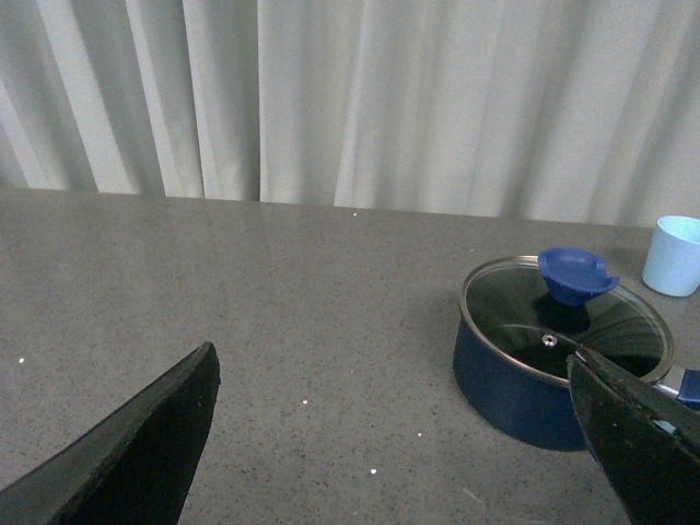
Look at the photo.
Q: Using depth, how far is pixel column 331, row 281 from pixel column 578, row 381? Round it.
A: In the real scene, pixel column 331, row 281 and pixel column 578, row 381 are separated by 47 cm, point to point.
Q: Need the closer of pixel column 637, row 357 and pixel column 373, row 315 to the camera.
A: Of pixel column 637, row 357 and pixel column 373, row 315, the lower depth value goes to pixel column 637, row 357.
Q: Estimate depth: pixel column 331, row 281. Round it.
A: The depth of pixel column 331, row 281 is 56 cm.
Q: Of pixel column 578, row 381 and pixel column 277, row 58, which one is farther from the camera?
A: Out of pixel column 277, row 58 and pixel column 578, row 381, the one further from the camera is pixel column 277, row 58.
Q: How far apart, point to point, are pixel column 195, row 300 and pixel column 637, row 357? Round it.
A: The straight-line distance between pixel column 195, row 300 and pixel column 637, row 357 is 45 cm.
